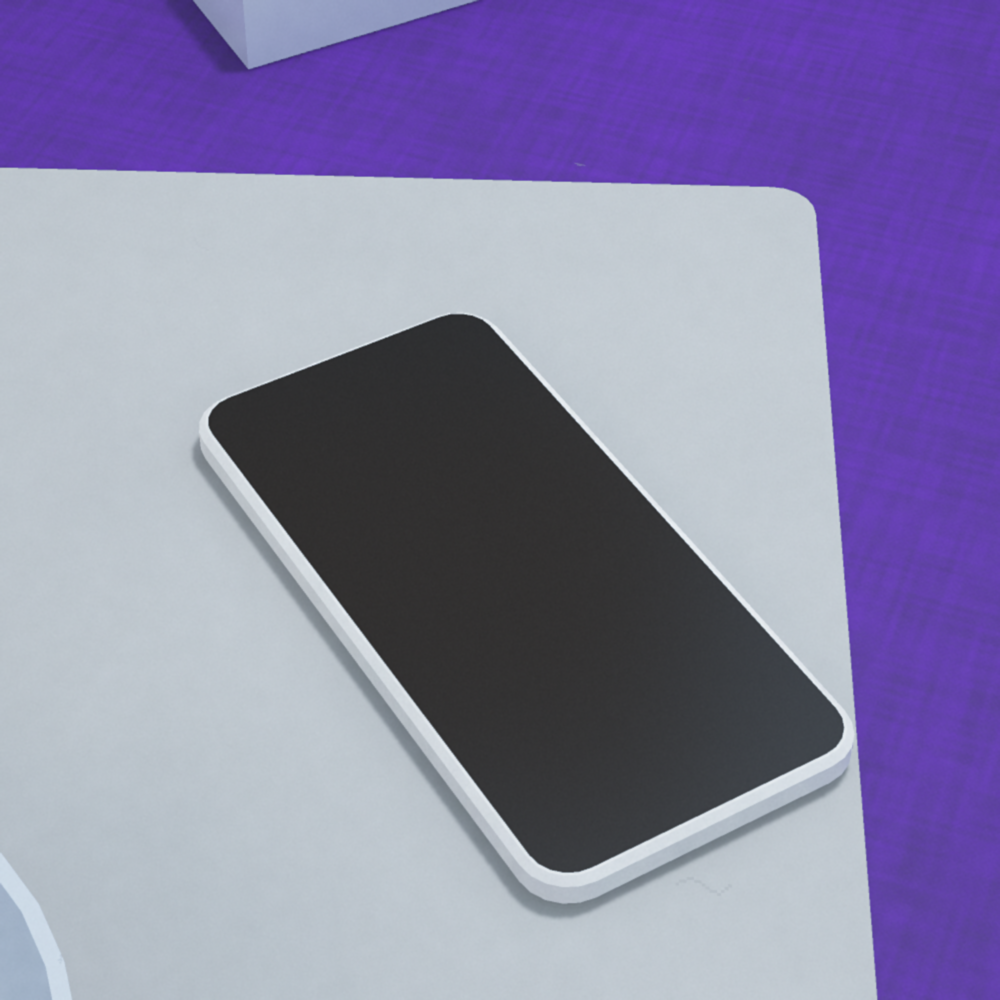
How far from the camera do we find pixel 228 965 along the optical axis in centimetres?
46.6

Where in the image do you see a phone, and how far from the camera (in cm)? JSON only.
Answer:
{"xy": [524, 606], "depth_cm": 51.8}

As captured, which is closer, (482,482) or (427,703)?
(427,703)

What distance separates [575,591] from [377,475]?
0.053 m

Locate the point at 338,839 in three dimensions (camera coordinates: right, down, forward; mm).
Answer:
(-31, 64, 487)

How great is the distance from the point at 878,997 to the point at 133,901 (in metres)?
0.138

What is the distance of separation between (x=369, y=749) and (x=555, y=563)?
0.187ft

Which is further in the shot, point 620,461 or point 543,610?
point 620,461

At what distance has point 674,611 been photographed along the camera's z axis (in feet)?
1.697

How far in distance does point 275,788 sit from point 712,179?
0.214 m

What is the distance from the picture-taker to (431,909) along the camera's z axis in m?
0.475

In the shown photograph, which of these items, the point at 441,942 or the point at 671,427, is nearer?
the point at 441,942

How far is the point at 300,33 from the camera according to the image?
0.664 meters

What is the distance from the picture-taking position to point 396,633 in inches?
20.20

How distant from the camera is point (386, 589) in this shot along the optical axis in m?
0.522

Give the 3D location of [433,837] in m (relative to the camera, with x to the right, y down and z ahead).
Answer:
(-0.013, 0.064, 0.487)

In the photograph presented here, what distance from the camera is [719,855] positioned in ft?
1.588

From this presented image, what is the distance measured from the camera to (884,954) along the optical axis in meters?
0.468
